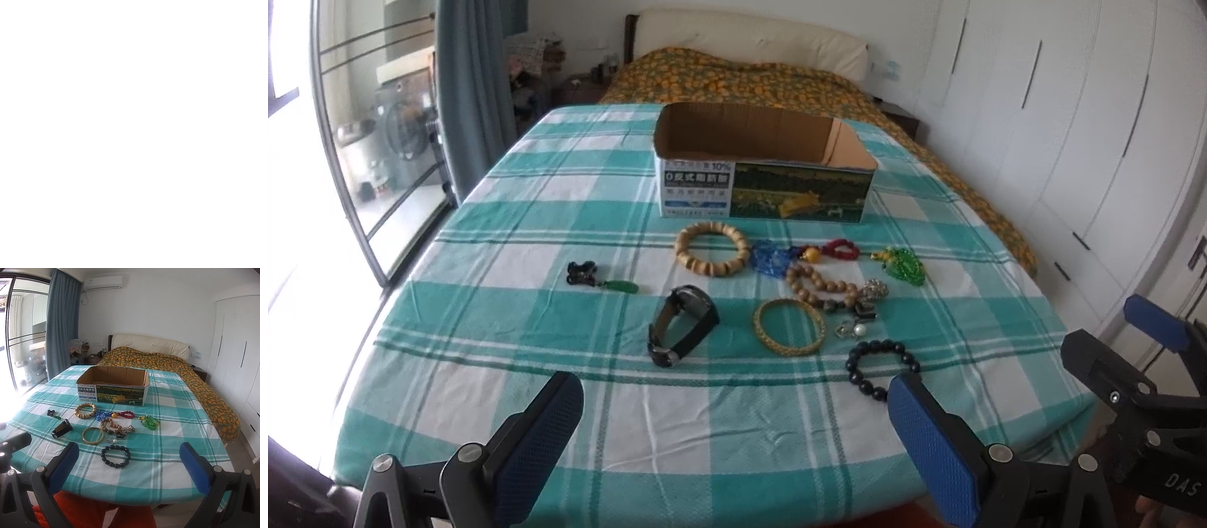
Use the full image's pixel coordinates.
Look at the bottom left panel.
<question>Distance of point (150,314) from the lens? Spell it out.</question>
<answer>Seven feet</answer>
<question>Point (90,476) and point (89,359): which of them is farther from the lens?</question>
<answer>Point (89,359)</answer>
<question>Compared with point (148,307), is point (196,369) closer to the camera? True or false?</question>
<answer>False</answer>
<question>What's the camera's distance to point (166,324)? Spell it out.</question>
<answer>Seven feet</answer>
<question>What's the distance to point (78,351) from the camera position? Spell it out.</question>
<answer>Seven feet</answer>
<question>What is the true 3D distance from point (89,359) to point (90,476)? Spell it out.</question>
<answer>Nine feet</answer>
